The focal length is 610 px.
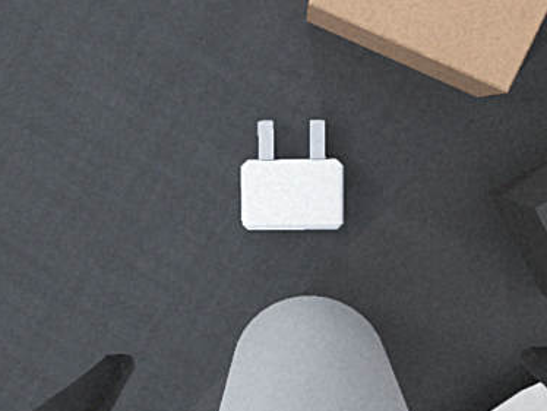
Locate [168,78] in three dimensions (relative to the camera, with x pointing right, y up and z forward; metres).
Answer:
(-0.046, 0.056, 0.268)

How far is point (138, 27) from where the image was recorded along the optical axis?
0.265 meters

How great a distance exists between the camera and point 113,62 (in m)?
0.268

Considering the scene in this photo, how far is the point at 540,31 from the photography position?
260mm

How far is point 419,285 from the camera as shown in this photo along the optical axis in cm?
27.6

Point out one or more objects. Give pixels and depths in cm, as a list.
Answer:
- mug (313,385): 18.4 cm
- plug (293,186): 25.8 cm

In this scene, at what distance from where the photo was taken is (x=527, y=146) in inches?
10.48

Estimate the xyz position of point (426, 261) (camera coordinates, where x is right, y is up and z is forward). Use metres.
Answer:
(0.068, -0.025, 0.274)

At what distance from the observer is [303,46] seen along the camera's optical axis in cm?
26.4

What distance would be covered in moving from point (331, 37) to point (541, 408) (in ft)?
0.609

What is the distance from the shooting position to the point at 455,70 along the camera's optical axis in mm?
228

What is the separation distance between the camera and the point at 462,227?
272 millimetres
